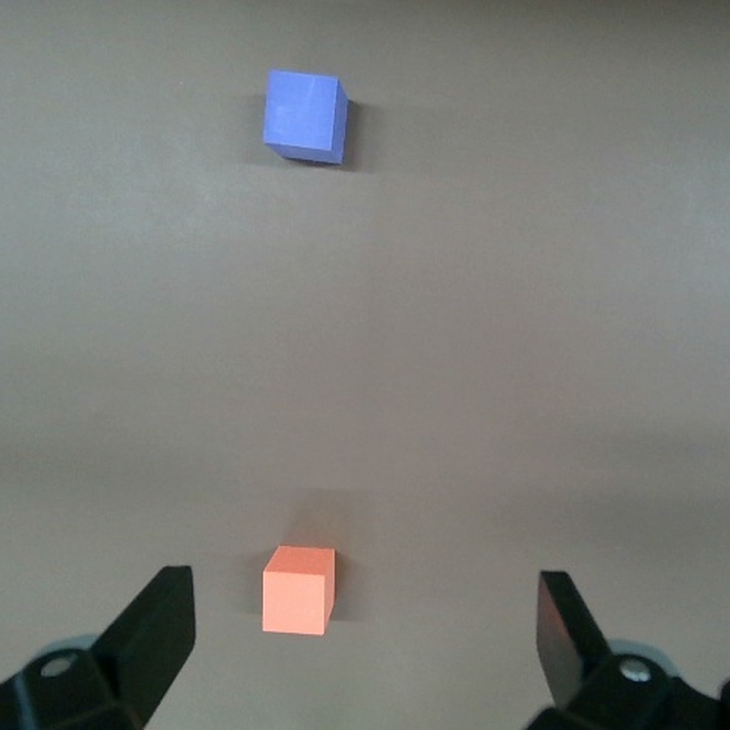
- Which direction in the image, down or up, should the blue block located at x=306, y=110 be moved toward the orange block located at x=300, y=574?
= down
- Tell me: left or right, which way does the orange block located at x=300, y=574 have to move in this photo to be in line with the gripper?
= right
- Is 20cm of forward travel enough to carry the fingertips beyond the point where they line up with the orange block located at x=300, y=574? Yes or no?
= no
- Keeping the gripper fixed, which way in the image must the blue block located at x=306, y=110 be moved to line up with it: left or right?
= right
